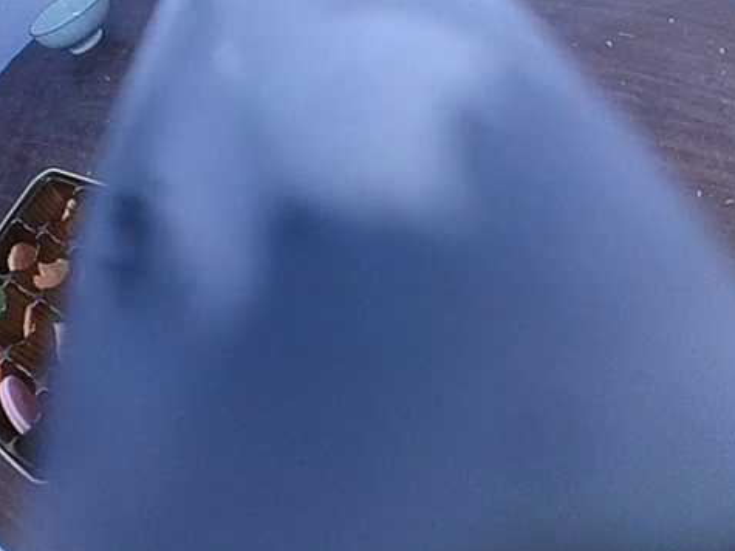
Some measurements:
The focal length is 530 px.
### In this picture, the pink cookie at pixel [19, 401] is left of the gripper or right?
Hmm, left.

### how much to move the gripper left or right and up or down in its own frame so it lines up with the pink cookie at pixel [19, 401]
To center the pink cookie at pixel [19, 401] on the tool axis, the gripper moves 217 mm left and 95 mm down.

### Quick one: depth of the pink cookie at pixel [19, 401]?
The camera is 243 mm from the pink cookie at pixel [19, 401].

